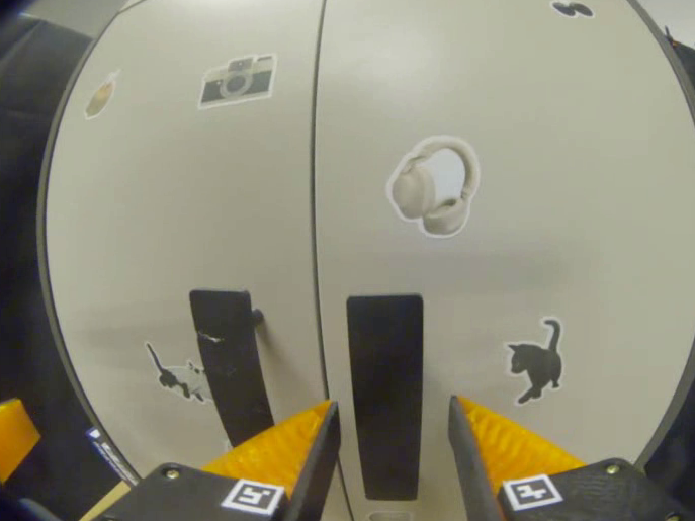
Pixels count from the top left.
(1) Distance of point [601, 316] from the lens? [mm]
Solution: Looks like 124mm.
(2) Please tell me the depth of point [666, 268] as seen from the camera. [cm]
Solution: Roughly 11.4cm from the viewpoint.
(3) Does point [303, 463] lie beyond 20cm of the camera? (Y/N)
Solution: N
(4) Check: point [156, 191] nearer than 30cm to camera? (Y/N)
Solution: Y
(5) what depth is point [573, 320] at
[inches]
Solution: Looks like 5.0in.
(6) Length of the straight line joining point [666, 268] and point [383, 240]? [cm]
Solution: 15.9cm
